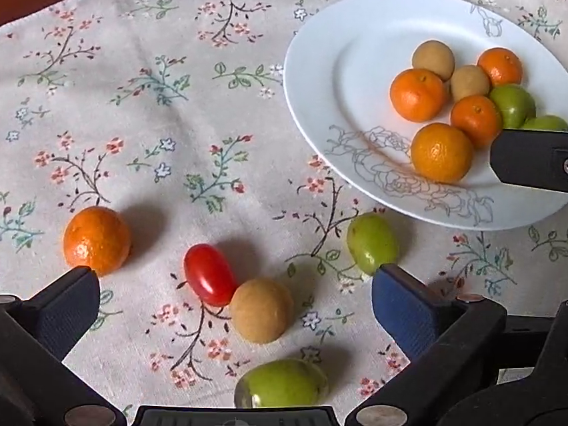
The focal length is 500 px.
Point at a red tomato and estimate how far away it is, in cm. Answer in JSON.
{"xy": [208, 274], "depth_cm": 21.8}
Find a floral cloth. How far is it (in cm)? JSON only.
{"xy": [137, 97], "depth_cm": 30.5}
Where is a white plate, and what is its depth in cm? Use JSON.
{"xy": [341, 63], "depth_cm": 31.6}
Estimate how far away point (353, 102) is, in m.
0.30
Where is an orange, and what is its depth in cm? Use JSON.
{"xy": [97, 238], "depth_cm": 21.7}
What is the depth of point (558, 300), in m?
0.21
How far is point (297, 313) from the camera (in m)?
0.22
